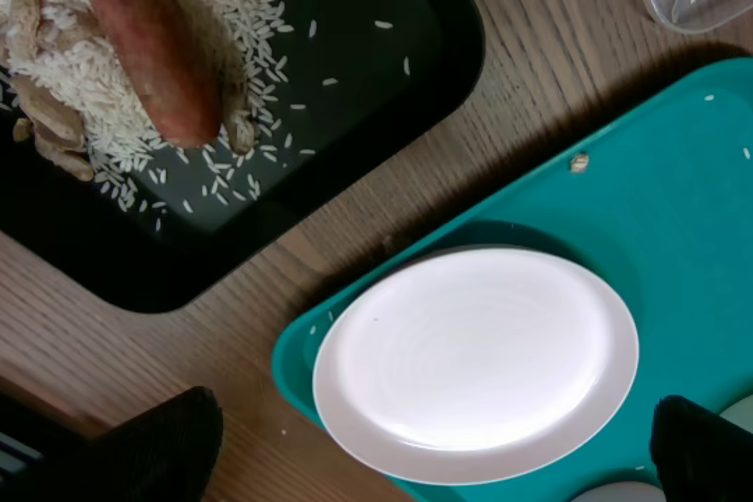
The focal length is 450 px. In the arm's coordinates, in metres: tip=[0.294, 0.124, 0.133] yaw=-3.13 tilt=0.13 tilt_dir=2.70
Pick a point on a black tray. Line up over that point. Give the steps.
Black tray: pixel (144, 267)
Spot straight below the gripper: (402, 178)
Gap right in the image ≈ -0.120 m
Gap up in the image ≈ -0.033 m
Image right, in the arm's axes = (cos(yaw), sin(yaw)) = (cos(-3.13), sin(-3.13)) = (-1.000, -0.012)
Image up, in the arm's axes = (-sin(yaw), cos(yaw)) = (0.012, -1.000)
Move = gap right × image right + gap up × image up = -0.120 × (-1.000, -0.012) + (-0.033) × (0.012, -1.000) = (0.120, 0.034) m
Goal = tip + move = (0.294, 0.124) + (0.120, 0.034) = (0.414, 0.158) m
Length of the move = √(0.120² + 0.034²) = 0.125 m
Lined up to begin with (within 0.02 m)? 0.125 ≥ 0.02, so no
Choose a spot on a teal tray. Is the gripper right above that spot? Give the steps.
Teal tray: pixel (661, 218)
Spot straight below the gripper: (402, 178)
Gap right in the image ≈ 0.137 m
Gap up in the image ≈ -0.025 m
Image right, in the arm's axes = (cos(yaw), sin(yaw)) = (cos(-3.13), sin(-3.13)) = (-1.000, -0.012)
Image up, in the arm's axes = (-sin(yaw), cos(yaw)) = (0.012, -1.000)
Move = gap right × image right + gap up × image up = 0.137 × (-1.000, -0.012) + (-0.025) × (0.012, -1.000) = (-0.137, 0.023) m
Goal = tip + move = (0.294, 0.124) + (-0.137, 0.023) = (0.157, 0.147) m
Length of the move = √((-0.137)² + 0.023²) = 0.139 m
Lined up (within 0.02 m)? 0.139 ≥ 0.02, so no
